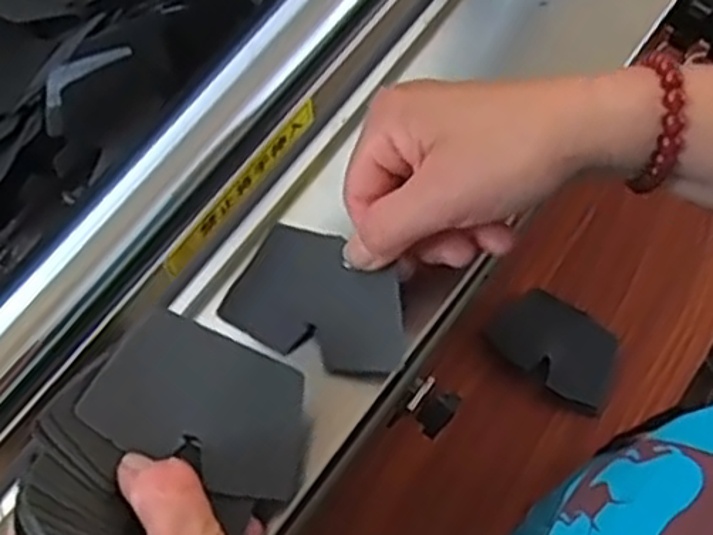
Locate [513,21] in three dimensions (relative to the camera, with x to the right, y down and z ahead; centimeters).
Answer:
(8.2, -12.8, 49.2)

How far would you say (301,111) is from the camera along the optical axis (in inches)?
16.58

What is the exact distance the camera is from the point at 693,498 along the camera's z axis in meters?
0.288

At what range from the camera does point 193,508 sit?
309 millimetres

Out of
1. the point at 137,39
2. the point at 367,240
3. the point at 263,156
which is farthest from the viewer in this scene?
the point at 137,39

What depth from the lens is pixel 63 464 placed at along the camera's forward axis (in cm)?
31.9

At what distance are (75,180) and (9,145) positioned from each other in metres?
0.044

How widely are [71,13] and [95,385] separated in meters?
0.271

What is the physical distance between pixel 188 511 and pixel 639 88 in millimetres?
220

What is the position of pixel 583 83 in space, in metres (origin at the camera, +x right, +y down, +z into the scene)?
(0.084, -0.068, 0.347)

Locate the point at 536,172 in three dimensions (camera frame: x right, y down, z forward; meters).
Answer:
(0.066, -0.035, 0.344)

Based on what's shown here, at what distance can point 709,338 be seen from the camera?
23.59 inches

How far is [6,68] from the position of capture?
20.16 inches

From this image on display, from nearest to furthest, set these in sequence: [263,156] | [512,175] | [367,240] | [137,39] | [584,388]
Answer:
[512,175]
[367,240]
[263,156]
[137,39]
[584,388]

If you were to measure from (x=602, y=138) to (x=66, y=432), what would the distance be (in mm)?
219

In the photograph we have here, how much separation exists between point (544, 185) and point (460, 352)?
253 mm

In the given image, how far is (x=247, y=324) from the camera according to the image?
41.5 centimetres

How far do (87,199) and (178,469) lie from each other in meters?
0.220

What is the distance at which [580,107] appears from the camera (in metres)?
0.346

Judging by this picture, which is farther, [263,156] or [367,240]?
[263,156]

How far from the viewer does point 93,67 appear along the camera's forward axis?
0.444m

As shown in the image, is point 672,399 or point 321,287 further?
point 672,399
